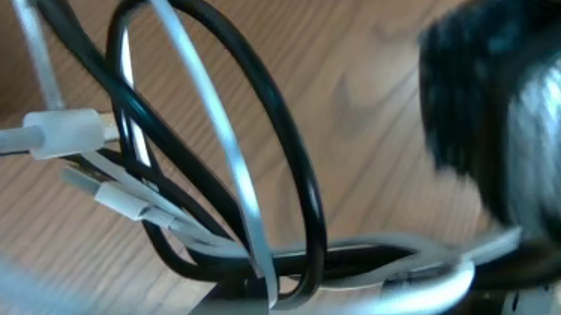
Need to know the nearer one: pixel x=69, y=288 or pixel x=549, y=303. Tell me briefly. Pixel x=69, y=288, it seems.
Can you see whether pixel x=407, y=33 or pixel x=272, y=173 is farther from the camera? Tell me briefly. Pixel x=407, y=33.
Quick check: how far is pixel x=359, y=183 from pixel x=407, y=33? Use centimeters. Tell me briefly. Best guess: 13.6 centimeters.
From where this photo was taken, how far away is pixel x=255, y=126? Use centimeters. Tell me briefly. About 28.2 centimeters from the camera.
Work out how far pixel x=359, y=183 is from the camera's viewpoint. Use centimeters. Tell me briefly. 32.7 centimeters or so.
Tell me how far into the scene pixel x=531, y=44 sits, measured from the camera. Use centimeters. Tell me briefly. Estimated at 3.7 centimeters.
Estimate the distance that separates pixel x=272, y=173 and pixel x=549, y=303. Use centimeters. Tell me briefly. I'd say 26.9 centimeters.
